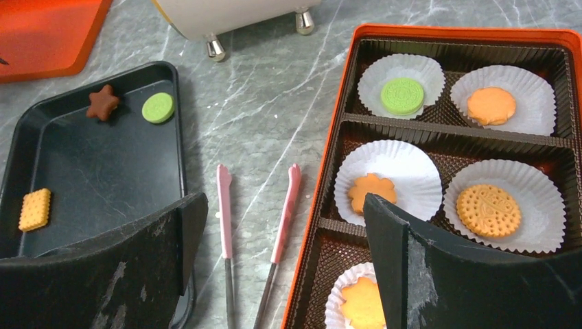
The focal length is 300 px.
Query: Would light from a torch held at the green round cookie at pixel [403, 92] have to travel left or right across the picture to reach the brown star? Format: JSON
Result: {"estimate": "left"}
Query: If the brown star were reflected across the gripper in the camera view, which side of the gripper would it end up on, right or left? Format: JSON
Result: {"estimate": "right"}
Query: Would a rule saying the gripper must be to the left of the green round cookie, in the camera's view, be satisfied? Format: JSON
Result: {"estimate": "yes"}
